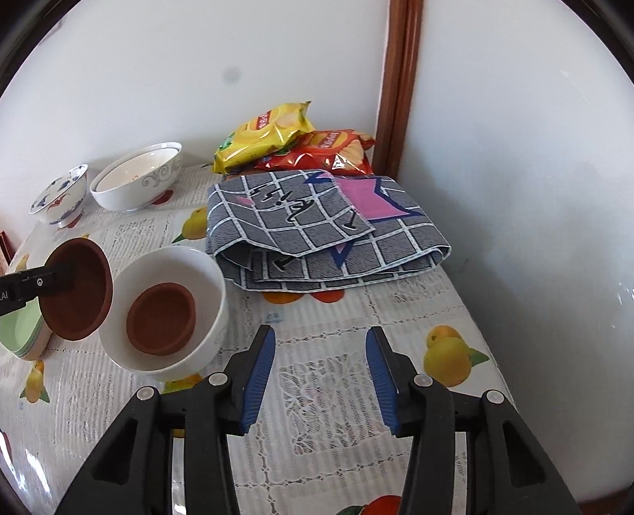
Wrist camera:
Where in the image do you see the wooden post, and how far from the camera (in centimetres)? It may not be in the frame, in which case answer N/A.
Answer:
(x=401, y=73), 41.6cm
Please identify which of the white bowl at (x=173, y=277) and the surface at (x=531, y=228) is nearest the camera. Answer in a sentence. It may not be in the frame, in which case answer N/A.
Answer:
The white bowl at (x=173, y=277) is nearer.
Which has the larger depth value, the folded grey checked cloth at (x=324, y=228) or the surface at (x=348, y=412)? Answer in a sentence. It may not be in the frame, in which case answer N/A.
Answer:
It's the folded grey checked cloth at (x=324, y=228).
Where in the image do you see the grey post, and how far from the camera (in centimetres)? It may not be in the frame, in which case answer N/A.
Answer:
N/A
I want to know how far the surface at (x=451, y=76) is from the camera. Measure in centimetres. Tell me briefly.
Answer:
Looks like 31.2cm.
